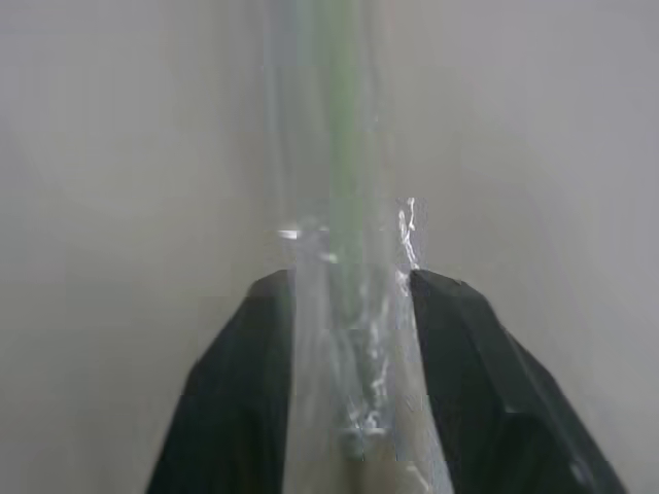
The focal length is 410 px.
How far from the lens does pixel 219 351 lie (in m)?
0.07

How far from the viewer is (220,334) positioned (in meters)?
0.07

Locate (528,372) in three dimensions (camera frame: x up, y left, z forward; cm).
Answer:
(-1.9, -3.1, 6.2)

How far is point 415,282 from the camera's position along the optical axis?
0.10 m

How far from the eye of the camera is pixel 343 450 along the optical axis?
94mm

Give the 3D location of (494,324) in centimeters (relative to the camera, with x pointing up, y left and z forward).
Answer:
(-1.3, -2.8, 6.9)

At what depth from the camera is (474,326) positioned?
6.9 centimetres

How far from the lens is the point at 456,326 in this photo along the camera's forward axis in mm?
72

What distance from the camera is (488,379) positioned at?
0.06 m

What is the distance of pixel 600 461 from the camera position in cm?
5.8

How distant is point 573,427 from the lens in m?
0.06
